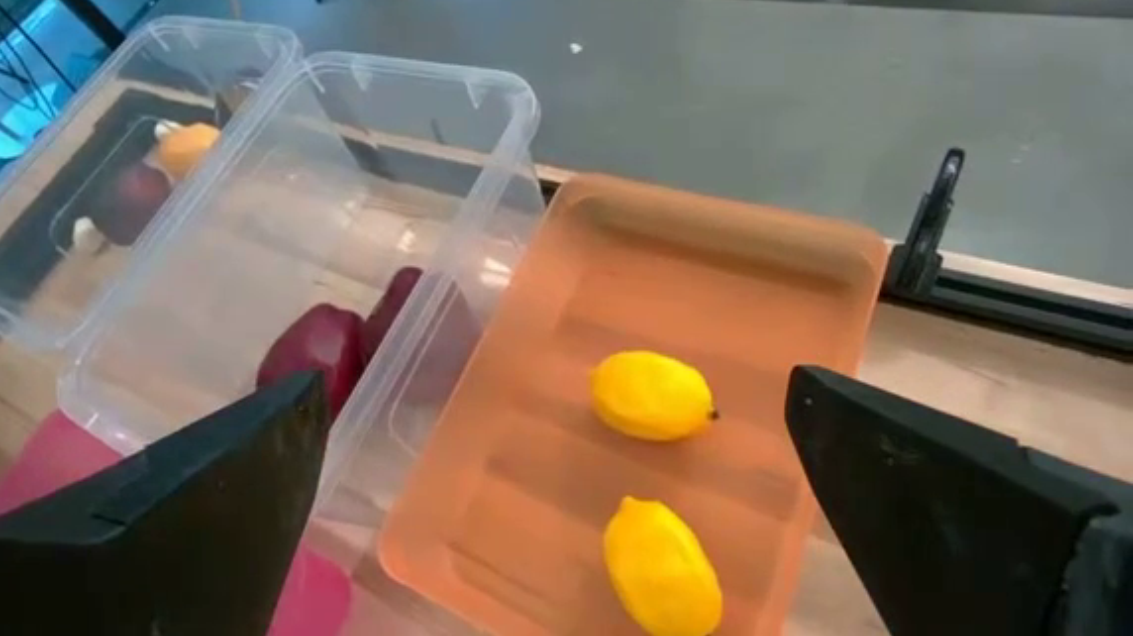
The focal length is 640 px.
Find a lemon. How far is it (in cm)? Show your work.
Location: (664, 577)
Edge pixels: (617, 593), (700, 548)
Size in the image = √((700 − 617)² + (593 − 548)²) = 94 px
Actual size ≈ 4.6 cm
Depth = focal length × actual size ÷ size in the image = 640 × 4.6 ÷ 94 = 31.3 cm
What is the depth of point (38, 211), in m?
0.60
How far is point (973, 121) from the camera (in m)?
1.39
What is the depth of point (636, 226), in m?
0.42
